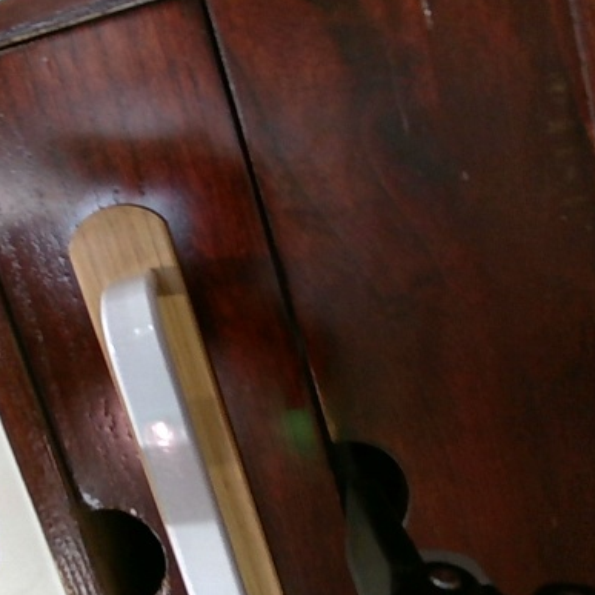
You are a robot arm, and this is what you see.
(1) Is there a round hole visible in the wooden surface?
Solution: Yes, a round hole is visible in the wooden surface.
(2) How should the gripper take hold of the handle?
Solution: The gripper should close its jaws around the raised bar from opposite sides, taking care not to scrape the wood behind it.
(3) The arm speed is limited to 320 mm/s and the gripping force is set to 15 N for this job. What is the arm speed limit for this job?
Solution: 320 mm/s
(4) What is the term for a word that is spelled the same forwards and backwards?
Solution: A word that is spelled the same forwards and backwards is called a palindrome.
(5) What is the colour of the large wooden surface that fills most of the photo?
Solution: Dark reddish brown
